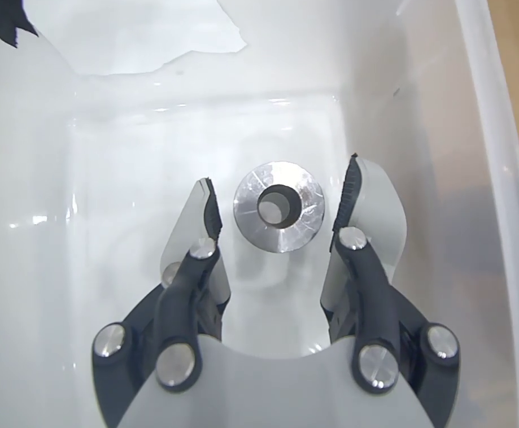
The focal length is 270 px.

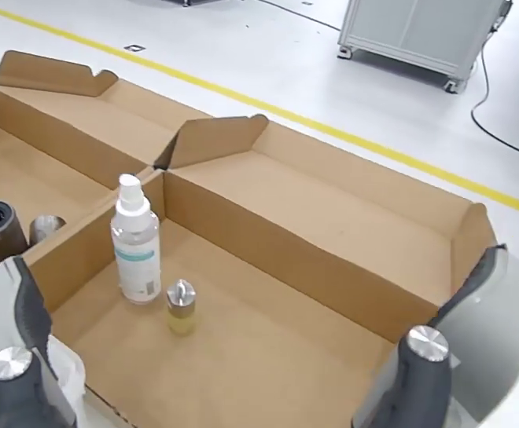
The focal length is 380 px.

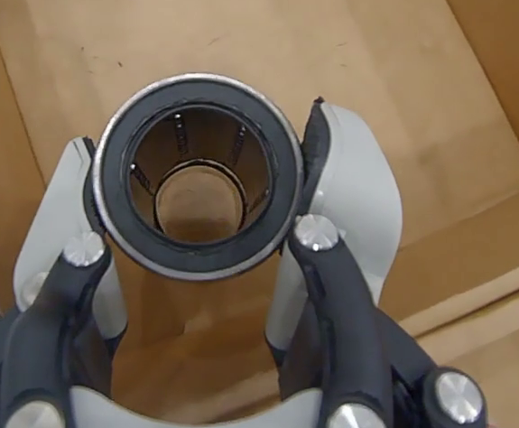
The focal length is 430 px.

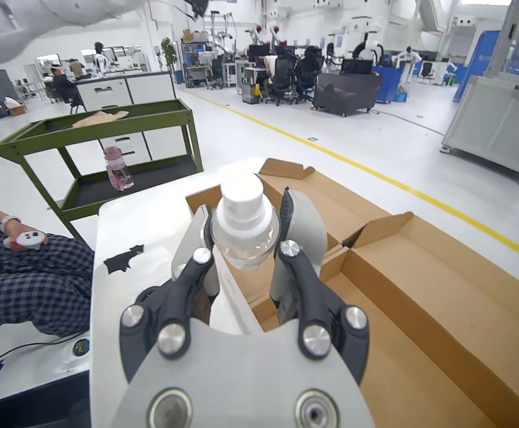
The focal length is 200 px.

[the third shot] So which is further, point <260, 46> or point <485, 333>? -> Point <260, 46>.
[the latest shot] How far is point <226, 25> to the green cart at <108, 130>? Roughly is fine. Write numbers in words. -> Six hundred seventy-six centimetres.
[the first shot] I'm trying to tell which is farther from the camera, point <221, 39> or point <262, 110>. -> Point <262, 110>.
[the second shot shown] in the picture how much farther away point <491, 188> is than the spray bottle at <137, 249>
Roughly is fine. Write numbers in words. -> One hundred forty-one centimetres.
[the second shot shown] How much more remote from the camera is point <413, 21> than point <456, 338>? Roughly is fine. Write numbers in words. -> Two hundred twenty-eight centimetres.
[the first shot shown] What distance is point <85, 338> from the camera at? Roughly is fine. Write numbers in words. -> Sixteen centimetres.
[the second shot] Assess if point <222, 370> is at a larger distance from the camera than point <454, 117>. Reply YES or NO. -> NO.
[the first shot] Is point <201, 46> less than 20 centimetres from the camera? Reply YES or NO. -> YES.
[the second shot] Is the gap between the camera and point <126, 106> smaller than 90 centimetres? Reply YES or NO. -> YES.
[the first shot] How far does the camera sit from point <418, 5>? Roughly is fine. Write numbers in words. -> Eight centimetres.
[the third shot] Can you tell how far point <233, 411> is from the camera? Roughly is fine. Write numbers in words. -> Twelve centimetres.
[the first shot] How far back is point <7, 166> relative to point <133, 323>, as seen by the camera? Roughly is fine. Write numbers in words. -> Seven centimetres.
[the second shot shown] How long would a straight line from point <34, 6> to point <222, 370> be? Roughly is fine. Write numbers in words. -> Three hundred fifty-two centimetres.
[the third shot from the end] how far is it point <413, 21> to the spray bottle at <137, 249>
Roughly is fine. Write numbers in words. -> Two hundred sixty-one centimetres.
